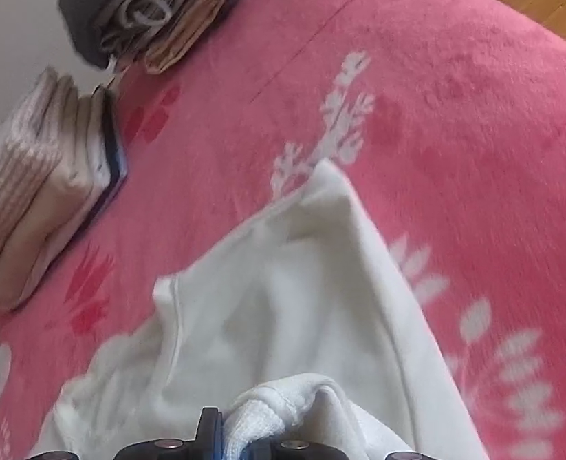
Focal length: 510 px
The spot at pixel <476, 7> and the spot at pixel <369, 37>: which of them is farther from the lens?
Farther: the spot at pixel <369, 37>

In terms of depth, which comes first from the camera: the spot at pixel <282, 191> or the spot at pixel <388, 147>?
the spot at pixel <388, 147>

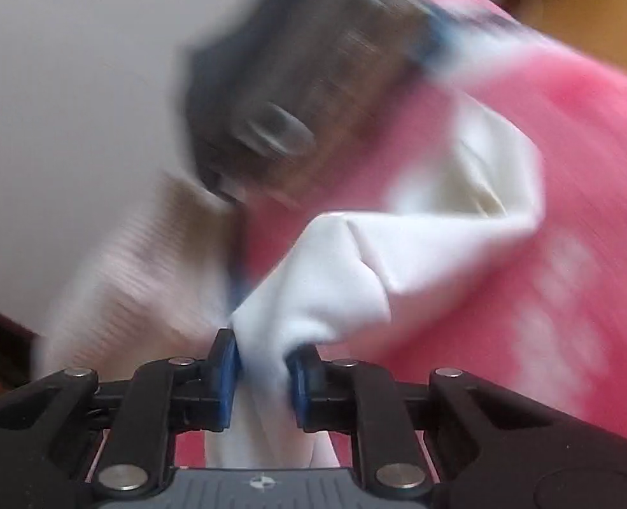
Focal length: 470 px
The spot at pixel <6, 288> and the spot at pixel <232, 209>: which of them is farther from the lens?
Farther: the spot at pixel <6, 288>

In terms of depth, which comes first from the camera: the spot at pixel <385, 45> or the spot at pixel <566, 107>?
the spot at pixel <566, 107>

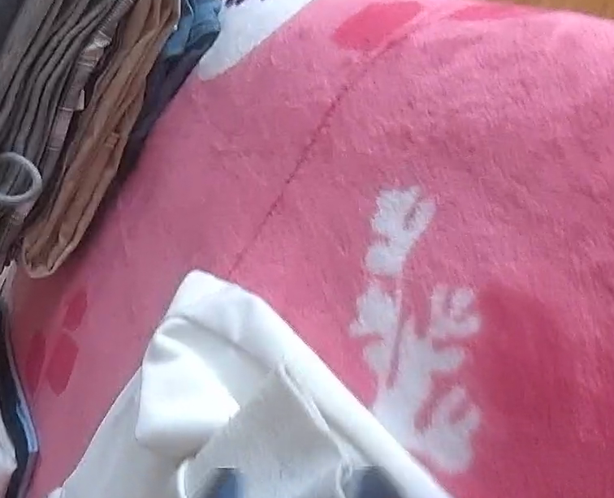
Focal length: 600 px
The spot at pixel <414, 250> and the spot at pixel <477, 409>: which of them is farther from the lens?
Farther: the spot at pixel <414, 250>

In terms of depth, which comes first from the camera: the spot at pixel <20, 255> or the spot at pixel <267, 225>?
the spot at pixel <267, 225>

